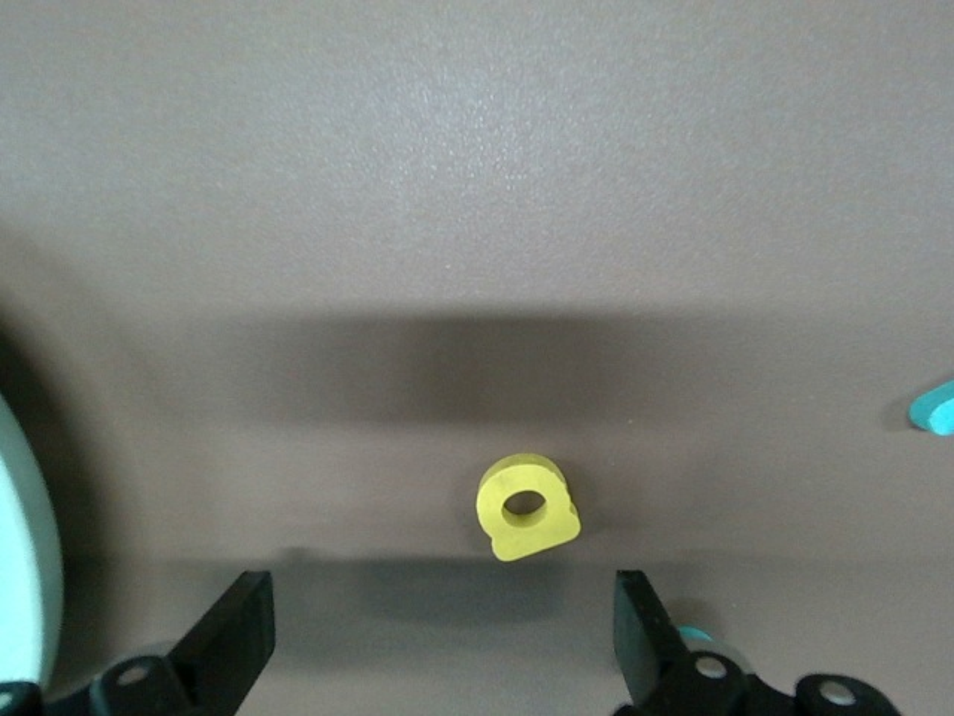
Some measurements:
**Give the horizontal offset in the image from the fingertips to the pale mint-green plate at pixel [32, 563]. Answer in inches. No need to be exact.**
4 in left, approximately.

